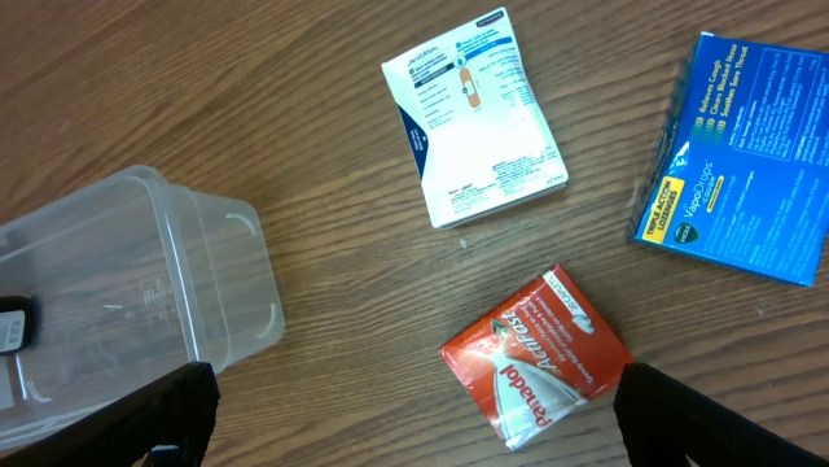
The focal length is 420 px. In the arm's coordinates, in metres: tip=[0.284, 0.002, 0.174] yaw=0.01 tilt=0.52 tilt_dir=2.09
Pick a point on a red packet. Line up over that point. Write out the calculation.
Red packet: at (539, 357)
Going straight down, the gripper lands at: (488, 290)
Gap right in the image ~ 0.032 m
Gap up in the image ~ -0.033 m
Image right, in the arm's axes = (cos(yaw), sin(yaw)) = (cos(0.01), sin(0.01)) = (1.000, 0.010)
Image up, in the arm's axes = (-sin(yaw), cos(yaw)) = (-0.010, 1.000)
Move = gap right * image right + gap up * image up = 0.032 * (1.000, 0.010) + (-0.033) * (-0.010, 1.000) = (0.032, -0.033) m
Target = tip + move = (0.284, 0.002) + (0.032, -0.033) = (0.316, -0.031) m
Length of the move = sqrt(0.032**2 + (-0.033)**2) = 0.046 m
Already lined up (within 0.02 m)? 0.046 >= 0.02, so no
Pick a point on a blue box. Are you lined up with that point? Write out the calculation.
Blue box: at (732, 209)
Going straight down, the gripper lands at: (488, 290)
Gap right in the image ~ 0.124 m
Gap up in the image ~ 0.048 m
Image right, in the arm's axes = (cos(yaw), sin(yaw)) = (cos(0.01), sin(0.01)) = (1.000, 0.010)
Image up, in the arm's axes = (-sin(yaw), cos(yaw)) = (-0.010, 1.000)
Move = gap right * image right + gap up * image up = 0.124 * (1.000, 0.010) + 0.048 * (-0.010, 1.000) = (0.124, 0.049) m
Target = tip + move = (0.284, 0.002) + (0.124, 0.049) = (0.408, 0.051) m
Length of the move = sqrt(0.124**2 + 0.049**2) = 0.133 m
Lined up (within 0.02 m)? 0.133 >= 0.02, so no
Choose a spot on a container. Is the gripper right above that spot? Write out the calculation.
Container: at (136, 258)
Going straight down, the gripper lands at: (488, 290)
Gap right in the image ~ -0.299 m
Gap up in the image ~ 0.015 m
Image right, in the arm's axes = (cos(yaw), sin(yaw)) = (cos(0.01), sin(0.01)) = (1.000, 0.010)
Image up, in the arm's axes = (-sin(yaw), cos(yaw)) = (-0.010, 1.000)
Move = gap right * image right + gap up * image up = -0.299 * (1.000, 0.010) + 0.015 * (-0.010, 1.000) = (-0.299, 0.012) m
Target = tip + move = (0.284, 0.002) + (-0.299, 0.012) = (-0.015, 0.014) m
Length of the move = sqrt((-0.299)**2 + 0.012**2) = 0.299 m
Lined up (within 0.02 m)? 0.299 >= 0.02, so no
